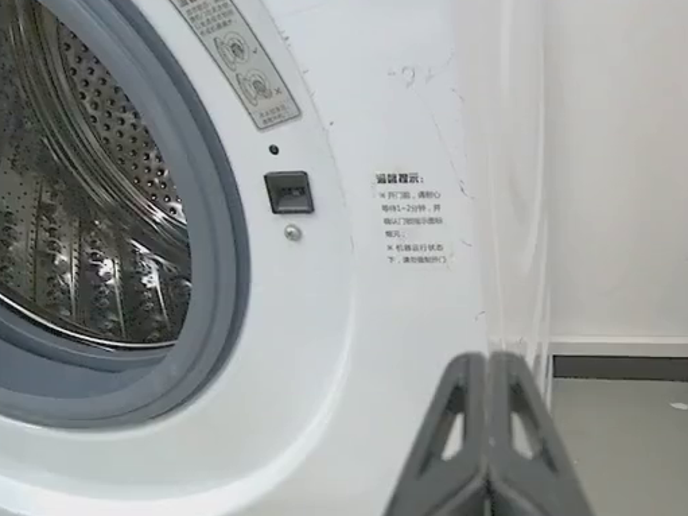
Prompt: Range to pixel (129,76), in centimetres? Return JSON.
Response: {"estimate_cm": 35.1}

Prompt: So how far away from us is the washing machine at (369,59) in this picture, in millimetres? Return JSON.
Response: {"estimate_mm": 294}

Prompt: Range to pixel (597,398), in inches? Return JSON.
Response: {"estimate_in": 34.3}

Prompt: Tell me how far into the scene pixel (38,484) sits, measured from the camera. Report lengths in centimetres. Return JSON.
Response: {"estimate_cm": 54.6}

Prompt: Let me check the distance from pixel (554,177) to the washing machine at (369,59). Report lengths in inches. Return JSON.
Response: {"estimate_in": 22.1}

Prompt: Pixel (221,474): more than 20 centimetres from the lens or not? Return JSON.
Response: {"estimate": true}

